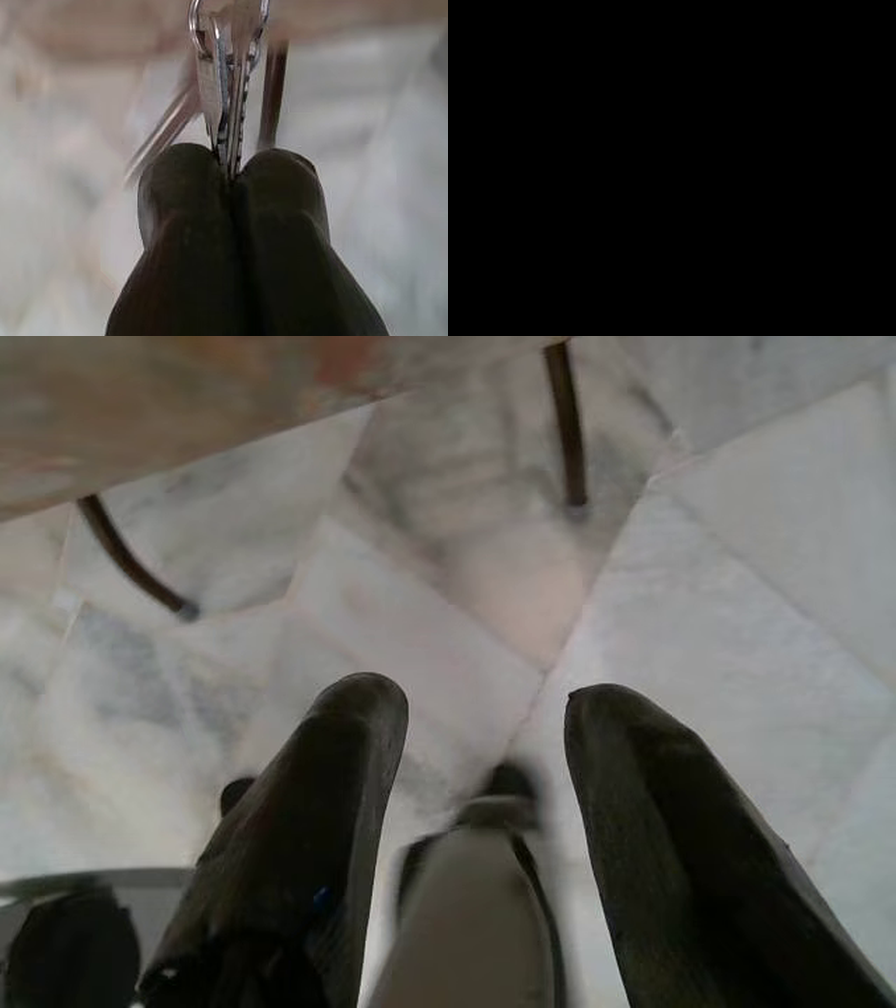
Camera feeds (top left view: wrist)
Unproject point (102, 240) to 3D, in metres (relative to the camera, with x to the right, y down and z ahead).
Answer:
(-0.161, 0.095, 0.698)

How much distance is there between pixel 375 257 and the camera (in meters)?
0.673

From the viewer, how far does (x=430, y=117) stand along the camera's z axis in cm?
69.7

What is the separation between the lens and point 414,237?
0.674 m

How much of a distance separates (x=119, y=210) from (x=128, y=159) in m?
0.068

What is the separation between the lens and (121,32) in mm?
414

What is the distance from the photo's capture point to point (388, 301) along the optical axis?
664 mm

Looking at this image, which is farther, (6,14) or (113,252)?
(113,252)

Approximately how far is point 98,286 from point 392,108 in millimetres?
447

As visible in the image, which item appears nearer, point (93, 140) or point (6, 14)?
point (6, 14)

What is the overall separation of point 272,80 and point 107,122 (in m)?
0.253

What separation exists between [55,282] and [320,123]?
16.00 inches

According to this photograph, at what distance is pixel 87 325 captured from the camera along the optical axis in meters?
0.685

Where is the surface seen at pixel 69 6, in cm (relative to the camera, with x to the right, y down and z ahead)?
(-11.0, -11.5, 37.0)

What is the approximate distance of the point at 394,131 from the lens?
69.6cm

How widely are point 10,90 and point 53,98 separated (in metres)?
0.067

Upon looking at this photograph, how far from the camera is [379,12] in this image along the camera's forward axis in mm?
431

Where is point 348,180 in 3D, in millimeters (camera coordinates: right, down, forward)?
(156, 16, 689)

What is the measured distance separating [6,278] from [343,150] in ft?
1.563

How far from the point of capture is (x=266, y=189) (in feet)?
0.260
